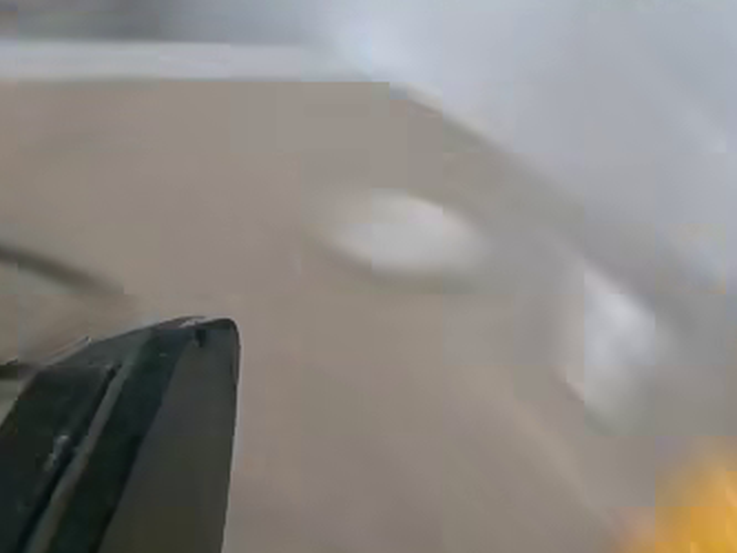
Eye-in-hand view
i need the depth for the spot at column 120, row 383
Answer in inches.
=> 3.0 inches
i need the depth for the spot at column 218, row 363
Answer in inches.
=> 3.8 inches
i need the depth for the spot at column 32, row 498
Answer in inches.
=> 2.5 inches
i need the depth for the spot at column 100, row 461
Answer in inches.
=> 2.7 inches
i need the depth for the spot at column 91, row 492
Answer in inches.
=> 2.6 inches
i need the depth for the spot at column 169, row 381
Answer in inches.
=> 3.0 inches
